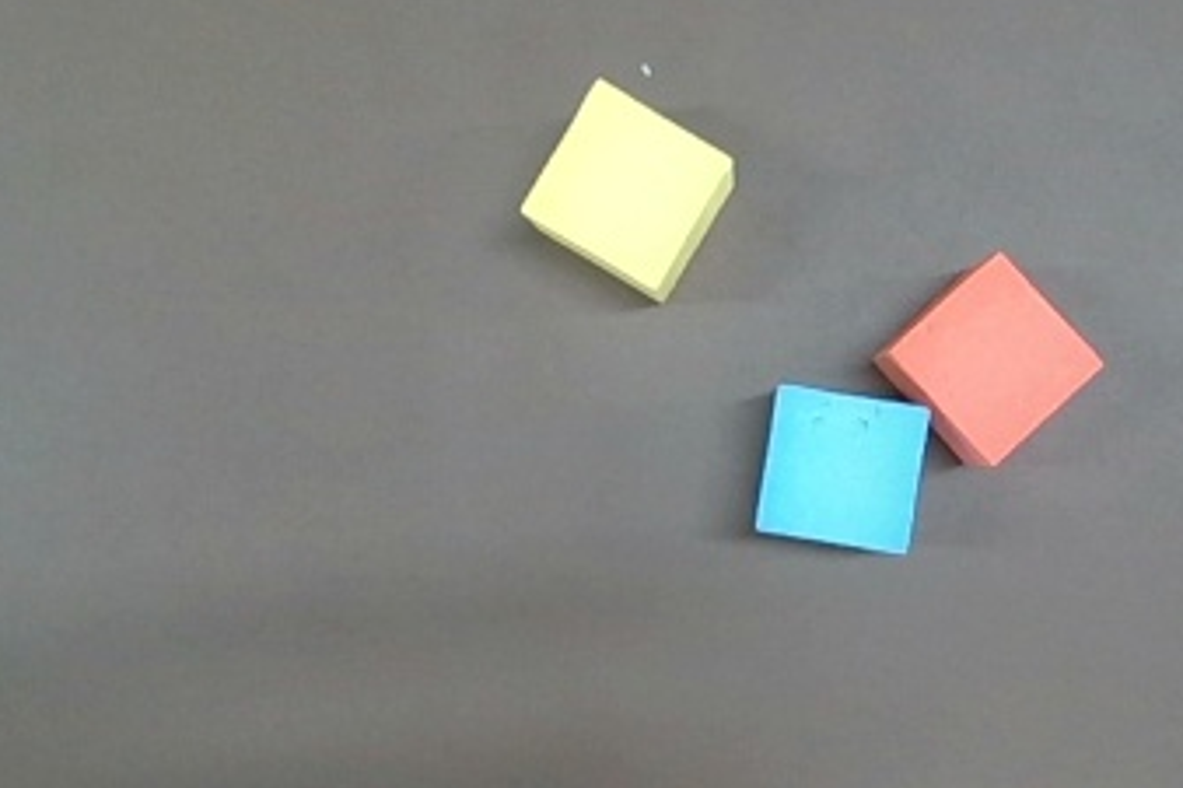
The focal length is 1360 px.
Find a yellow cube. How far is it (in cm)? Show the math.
Pixel: (628, 194)
Edge pixels: (559, 148), (703, 234)
Size in the image = √((703 − 559)² + (234 − 148)²) = 168 px
Actual size ≈ 6.5 cm
Depth = focal length × actual size ÷ size in the image = 1360 × 6.5 ÷ 168 = 52.6 cm
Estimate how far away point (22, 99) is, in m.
0.588
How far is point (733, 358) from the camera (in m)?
0.588
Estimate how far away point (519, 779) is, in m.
0.601
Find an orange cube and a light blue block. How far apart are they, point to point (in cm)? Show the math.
Orange cube: at (995, 362), depth ≈ 52.8 cm
Light blue block: at (838, 485), depth ≈ 53.4 cm
Offset in the image plane ≈ 7.7 cm
Depth offset = 53.4 − 52.8 = 0.6 cm
Distance = √(offset in the image plane² + depth offset²) = √(7.7² + 0.6²) = 7.7 cm
